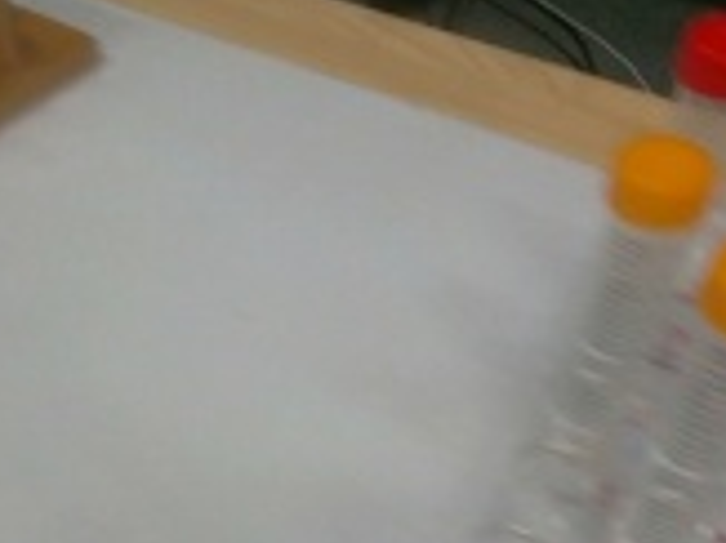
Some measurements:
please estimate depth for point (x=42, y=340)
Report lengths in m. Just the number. 0.328
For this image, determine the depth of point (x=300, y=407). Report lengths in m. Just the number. 0.311
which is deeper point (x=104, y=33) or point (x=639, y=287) point (x=104, y=33)
